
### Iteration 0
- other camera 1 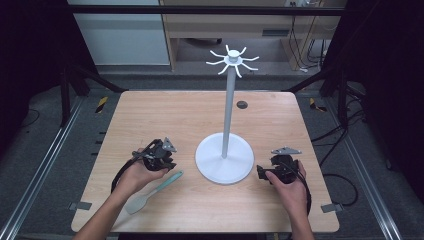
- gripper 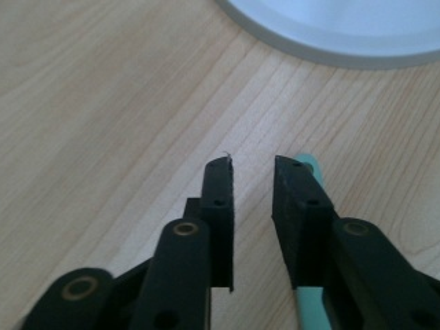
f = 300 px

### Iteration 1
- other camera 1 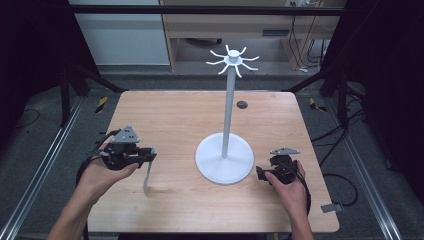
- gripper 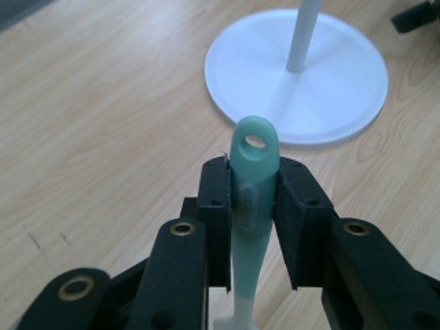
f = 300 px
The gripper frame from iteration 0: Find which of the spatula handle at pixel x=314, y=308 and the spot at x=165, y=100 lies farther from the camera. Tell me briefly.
That's the spot at x=165, y=100.
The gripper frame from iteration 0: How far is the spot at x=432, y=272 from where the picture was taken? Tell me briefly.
Depth: 0.134m.
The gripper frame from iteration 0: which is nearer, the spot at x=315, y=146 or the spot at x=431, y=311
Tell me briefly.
The spot at x=431, y=311 is in front.
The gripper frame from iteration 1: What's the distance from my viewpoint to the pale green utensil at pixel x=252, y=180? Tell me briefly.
It's about 0.096m away.
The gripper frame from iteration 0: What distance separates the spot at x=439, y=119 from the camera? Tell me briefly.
0.146m from the camera.
